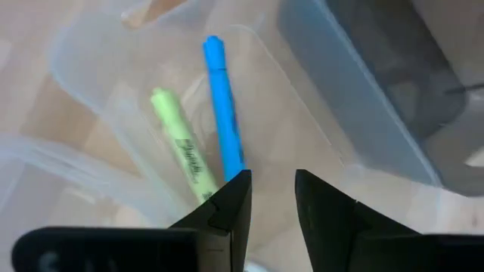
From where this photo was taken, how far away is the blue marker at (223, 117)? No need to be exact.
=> 0.19 m.
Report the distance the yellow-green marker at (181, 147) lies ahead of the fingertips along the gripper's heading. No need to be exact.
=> 0.07 m.
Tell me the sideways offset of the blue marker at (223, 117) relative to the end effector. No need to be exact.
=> Left by 0.03 m.
